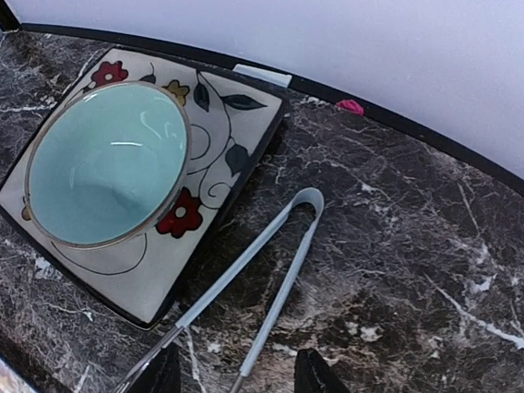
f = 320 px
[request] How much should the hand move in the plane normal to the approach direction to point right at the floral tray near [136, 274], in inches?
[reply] 2.8 inches left, then 2.0 inches down
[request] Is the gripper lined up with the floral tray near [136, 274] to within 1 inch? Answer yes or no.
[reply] no
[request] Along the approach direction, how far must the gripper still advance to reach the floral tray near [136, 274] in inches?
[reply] 4.3 inches
